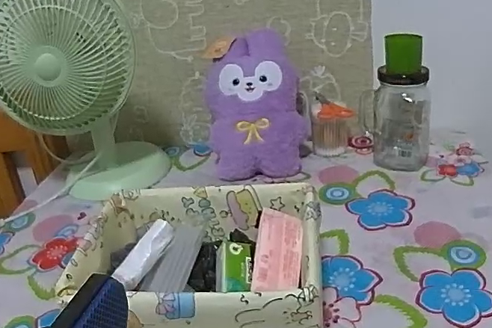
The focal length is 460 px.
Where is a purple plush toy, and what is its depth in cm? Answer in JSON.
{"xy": [253, 106], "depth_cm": 63.7}
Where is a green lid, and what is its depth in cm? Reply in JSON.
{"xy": [404, 53], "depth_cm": 59.4}
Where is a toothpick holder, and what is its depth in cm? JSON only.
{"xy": [330, 127], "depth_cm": 68.9}
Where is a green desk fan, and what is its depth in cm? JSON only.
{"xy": [65, 86], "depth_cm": 50.6}
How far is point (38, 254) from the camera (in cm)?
49.3
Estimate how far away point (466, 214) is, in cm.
53.6
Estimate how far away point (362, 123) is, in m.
0.76
